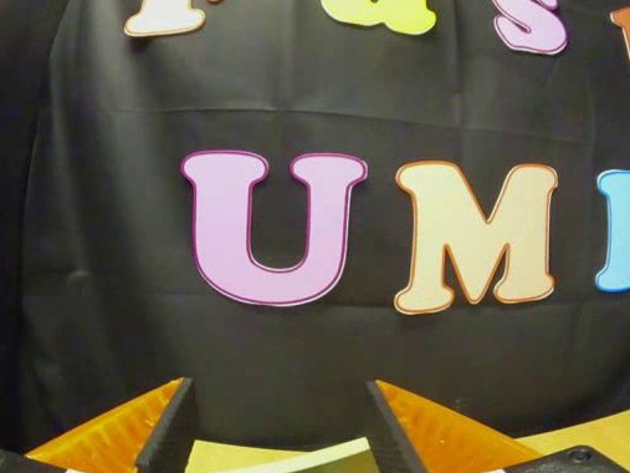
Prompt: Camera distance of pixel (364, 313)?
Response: 25.8 in.

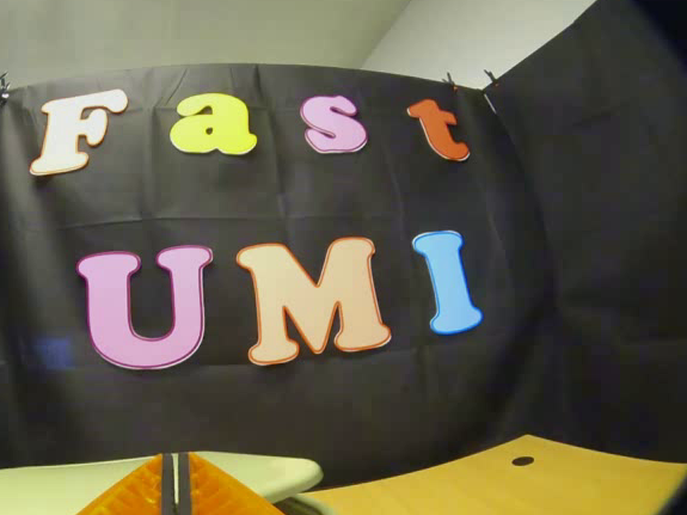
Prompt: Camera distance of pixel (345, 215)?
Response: 36.0 in.

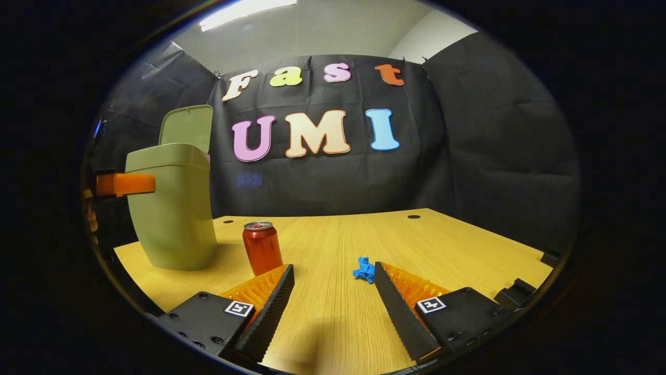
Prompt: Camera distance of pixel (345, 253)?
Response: 15.2 in.

